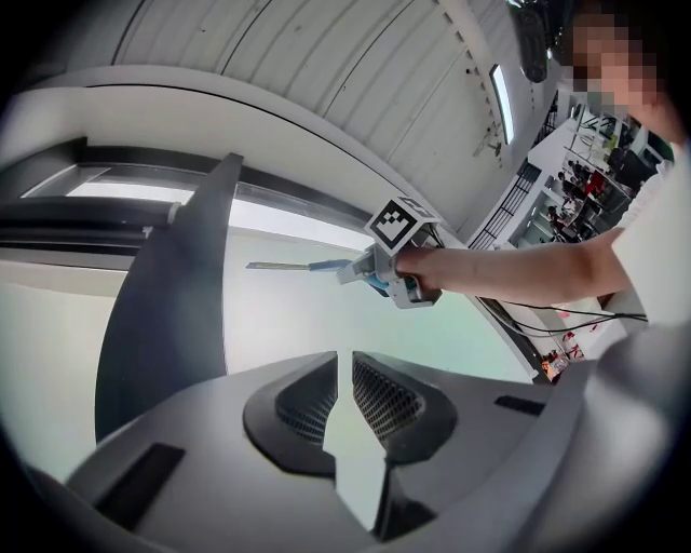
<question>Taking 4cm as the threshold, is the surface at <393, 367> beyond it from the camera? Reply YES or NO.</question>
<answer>YES</answer>
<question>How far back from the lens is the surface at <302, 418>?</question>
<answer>6.6cm</answer>
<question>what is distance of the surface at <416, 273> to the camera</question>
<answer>23.0cm</answer>
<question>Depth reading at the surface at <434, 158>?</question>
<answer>148.5cm</answer>
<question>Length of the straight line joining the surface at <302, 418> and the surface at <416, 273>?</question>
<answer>22.2cm</answer>
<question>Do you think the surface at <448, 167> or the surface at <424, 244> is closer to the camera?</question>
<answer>the surface at <424, 244></answer>
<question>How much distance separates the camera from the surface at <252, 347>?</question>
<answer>21.0cm</answer>
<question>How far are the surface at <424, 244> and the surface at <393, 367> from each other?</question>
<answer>24.0cm</answer>
